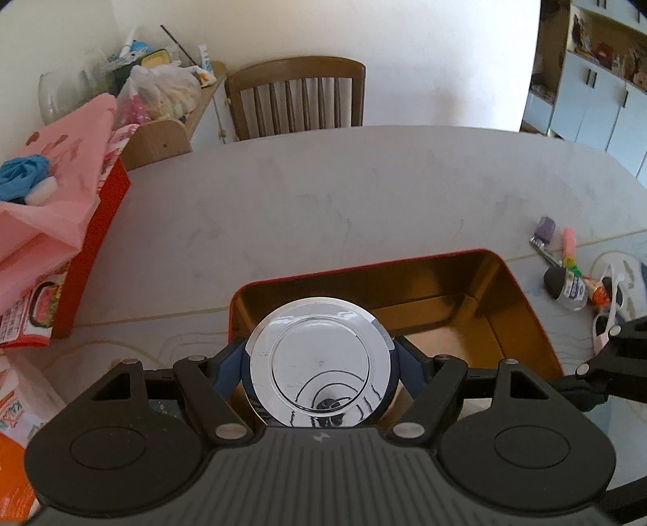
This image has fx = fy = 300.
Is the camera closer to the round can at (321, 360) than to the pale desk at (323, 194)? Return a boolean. True
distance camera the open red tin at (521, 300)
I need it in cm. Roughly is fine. 16 centimetres
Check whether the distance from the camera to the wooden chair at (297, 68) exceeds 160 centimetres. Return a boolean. False
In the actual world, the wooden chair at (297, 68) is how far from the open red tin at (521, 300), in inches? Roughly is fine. 38 inches
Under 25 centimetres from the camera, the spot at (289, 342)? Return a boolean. True
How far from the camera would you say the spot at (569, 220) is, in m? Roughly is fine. 0.30 metres
